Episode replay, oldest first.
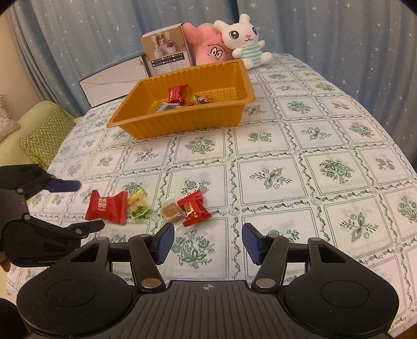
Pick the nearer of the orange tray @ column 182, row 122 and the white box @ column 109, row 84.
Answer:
The orange tray
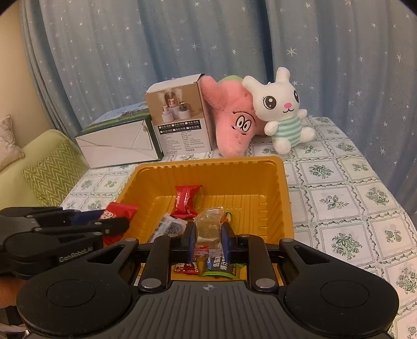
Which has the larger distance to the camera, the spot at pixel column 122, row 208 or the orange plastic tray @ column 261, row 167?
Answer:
The orange plastic tray @ column 261, row 167
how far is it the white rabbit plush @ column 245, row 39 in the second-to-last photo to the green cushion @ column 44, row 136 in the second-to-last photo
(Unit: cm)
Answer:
Approx. 121.7 centimeters
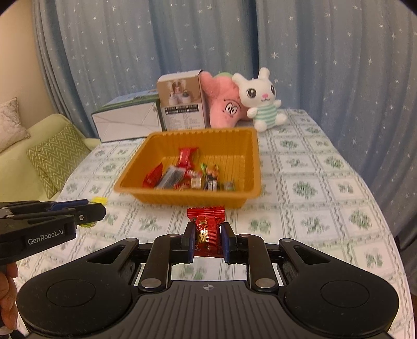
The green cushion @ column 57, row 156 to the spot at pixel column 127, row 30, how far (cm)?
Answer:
Approx. 85.5 centimeters
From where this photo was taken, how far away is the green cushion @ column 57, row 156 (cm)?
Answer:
Approx. 96.1 centimeters
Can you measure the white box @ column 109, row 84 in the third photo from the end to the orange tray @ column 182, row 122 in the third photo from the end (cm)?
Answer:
Approx. 42.8 centimeters
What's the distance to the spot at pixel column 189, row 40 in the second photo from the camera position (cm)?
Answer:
Approx. 56.1 centimeters
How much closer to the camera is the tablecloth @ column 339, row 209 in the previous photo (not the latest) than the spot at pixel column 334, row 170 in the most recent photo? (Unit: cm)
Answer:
11.2 centimeters
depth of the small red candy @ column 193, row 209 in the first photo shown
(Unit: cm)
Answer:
Approx. 21.9 centimeters
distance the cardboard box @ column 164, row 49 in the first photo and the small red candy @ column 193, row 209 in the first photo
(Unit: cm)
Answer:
Approx. 52.4 centimeters
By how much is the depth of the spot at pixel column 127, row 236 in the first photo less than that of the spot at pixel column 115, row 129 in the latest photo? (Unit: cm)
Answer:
38.5 centimeters
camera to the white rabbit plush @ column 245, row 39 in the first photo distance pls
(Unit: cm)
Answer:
Approx. 44.4 centimeters
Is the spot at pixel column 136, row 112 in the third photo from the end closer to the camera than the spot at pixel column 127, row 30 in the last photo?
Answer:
Yes
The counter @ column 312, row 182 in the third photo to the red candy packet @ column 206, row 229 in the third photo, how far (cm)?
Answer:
Approx. 32.2 centimeters
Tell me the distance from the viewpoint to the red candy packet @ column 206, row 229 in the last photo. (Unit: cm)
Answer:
Approx. 13.9 centimeters
